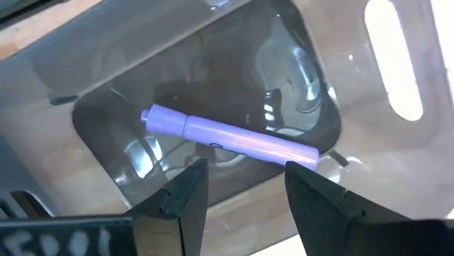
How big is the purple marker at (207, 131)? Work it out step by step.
True size ≈ 12.9 cm
Edges: (142, 114), (318, 160)
Apparent size = √((318 − 142)² + (160 − 114)²) = 182 px
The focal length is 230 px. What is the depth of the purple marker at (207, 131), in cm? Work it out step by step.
Depth = focal length × true size / apparent size = 230 × 12.9 / 182 = 16.3 cm
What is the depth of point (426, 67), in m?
0.16
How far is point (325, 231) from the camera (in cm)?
7.2
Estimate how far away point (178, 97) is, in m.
0.16
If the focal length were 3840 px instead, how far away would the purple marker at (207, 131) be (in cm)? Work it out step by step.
Depth = focal length × true size / apparent size = 3840 × 12.9 / 182 = 272.2 cm
